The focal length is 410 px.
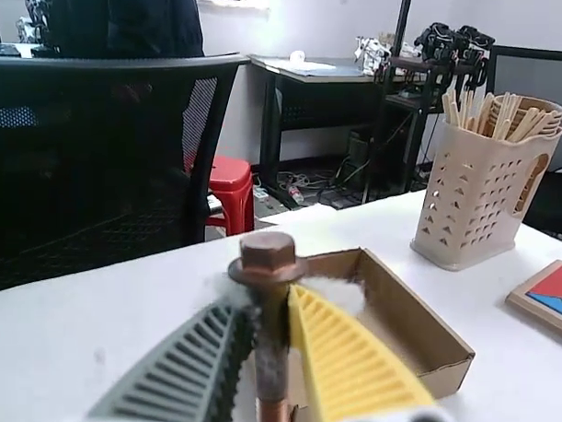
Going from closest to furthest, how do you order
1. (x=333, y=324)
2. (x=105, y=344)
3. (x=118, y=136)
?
(x=333, y=324) → (x=105, y=344) → (x=118, y=136)

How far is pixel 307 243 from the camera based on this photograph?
544 millimetres

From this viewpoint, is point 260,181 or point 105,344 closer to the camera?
point 105,344

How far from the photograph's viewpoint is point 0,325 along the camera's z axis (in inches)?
14.62

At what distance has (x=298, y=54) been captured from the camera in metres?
2.383

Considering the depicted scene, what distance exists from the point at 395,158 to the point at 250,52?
3.398 feet

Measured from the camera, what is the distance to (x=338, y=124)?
2.583 meters

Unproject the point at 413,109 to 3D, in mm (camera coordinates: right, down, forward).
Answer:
(636, -488, 1993)

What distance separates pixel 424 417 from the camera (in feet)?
0.254

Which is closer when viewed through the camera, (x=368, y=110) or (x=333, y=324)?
(x=333, y=324)

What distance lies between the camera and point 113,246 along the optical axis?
2.600 feet

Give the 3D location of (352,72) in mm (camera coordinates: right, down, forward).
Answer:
(387, -747, 2242)

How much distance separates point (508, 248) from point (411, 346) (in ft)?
0.901

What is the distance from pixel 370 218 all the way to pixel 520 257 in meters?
0.204

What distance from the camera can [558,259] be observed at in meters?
0.552

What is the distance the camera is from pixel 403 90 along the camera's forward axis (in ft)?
7.179

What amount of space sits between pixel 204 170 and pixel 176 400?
73.4cm

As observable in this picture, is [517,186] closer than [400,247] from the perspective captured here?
Yes

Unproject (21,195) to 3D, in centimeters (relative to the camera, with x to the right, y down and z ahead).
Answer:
(-41.1, -2.4, 66.5)

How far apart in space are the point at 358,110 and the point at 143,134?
6.855 feet

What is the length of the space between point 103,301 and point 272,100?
205.8 cm

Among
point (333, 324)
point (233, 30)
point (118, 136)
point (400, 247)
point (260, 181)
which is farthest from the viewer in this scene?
point (260, 181)

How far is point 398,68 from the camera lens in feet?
6.886
